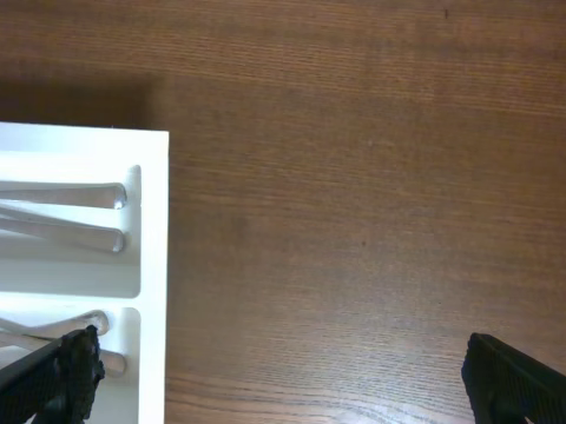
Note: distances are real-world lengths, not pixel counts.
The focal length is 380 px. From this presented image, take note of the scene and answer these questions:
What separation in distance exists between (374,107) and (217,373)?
0.829 ft

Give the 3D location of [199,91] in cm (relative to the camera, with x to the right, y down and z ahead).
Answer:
(-6.5, -9.5, 29.9)

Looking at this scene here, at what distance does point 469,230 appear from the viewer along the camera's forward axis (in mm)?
309

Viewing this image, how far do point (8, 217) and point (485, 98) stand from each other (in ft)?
1.28

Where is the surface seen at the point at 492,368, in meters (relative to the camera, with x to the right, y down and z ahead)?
(0.046, 0.034, 0.083)

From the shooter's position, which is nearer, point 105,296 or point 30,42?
point 105,296

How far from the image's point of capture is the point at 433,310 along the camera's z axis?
12.43 inches

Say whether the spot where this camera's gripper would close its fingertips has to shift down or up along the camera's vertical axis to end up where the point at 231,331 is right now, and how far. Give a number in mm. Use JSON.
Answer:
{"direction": "down", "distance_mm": 65}

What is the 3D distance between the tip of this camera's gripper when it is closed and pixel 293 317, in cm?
22.7

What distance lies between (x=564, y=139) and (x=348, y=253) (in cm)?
19.4

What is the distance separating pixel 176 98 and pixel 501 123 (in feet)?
0.85

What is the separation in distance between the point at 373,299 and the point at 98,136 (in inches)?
9.44

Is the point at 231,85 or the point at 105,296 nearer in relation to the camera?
the point at 105,296

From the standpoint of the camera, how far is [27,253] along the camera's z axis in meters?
0.30

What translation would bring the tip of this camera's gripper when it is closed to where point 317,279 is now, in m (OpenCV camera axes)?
(0.029, 0.021, 0.218)

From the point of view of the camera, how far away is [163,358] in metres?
0.27

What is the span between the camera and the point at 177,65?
0.30 meters

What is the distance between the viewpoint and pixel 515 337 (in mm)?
318

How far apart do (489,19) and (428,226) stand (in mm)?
168

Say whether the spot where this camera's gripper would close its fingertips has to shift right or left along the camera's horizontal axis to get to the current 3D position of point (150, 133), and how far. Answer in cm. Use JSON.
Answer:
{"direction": "left", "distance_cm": 8.6}

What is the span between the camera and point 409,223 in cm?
30.9

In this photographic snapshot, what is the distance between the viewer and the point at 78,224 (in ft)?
1.00

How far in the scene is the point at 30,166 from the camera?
296 mm

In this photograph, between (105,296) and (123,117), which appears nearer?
(105,296)

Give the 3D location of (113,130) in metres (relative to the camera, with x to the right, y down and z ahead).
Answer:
(-0.112, -0.054, 0.251)
